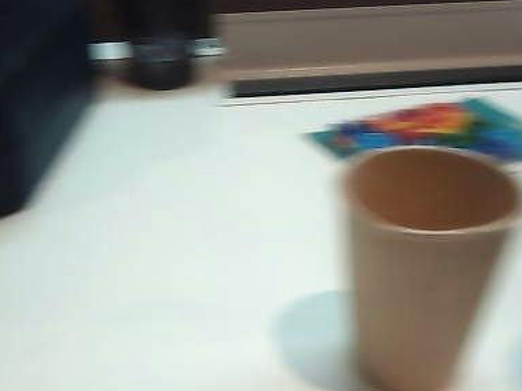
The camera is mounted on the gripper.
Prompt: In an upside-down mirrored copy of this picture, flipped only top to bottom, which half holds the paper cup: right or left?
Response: right

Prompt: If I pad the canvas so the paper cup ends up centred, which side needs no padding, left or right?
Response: left

